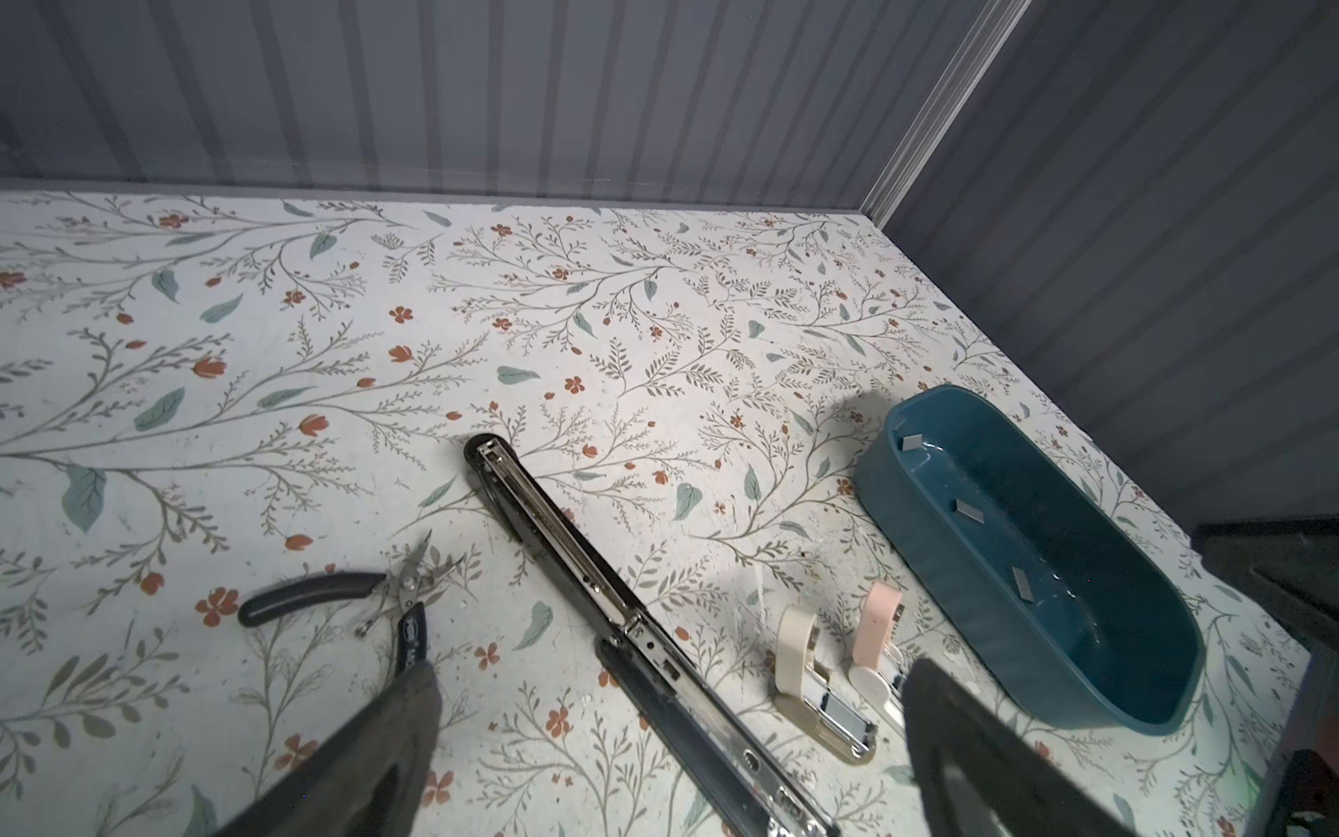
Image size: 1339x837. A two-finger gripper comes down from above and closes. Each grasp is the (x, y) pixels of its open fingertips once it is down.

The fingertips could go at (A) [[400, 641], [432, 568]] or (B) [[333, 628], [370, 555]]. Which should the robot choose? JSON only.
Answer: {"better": "B", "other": "too_narrow"}

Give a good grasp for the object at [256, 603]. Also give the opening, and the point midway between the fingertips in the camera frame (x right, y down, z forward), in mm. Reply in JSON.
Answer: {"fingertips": [[327, 656], [379, 554]], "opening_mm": 50, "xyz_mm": [-165, 90, 246]}

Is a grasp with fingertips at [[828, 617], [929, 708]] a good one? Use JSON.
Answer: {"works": false, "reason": "slips"}

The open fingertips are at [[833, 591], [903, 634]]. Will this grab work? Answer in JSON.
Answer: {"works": true}

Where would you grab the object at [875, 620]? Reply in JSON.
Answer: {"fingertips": [[832, 587], [910, 657]]}

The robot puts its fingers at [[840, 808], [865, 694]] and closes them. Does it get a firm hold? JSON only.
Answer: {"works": false, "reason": "off_balance"}

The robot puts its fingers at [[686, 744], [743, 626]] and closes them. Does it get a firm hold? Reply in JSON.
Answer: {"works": false, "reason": "finger_hits_object"}

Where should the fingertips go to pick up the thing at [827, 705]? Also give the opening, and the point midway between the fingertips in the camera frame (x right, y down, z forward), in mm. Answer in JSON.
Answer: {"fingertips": [[720, 642], [851, 681]], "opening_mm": 78, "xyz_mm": [64, 124, 256]}

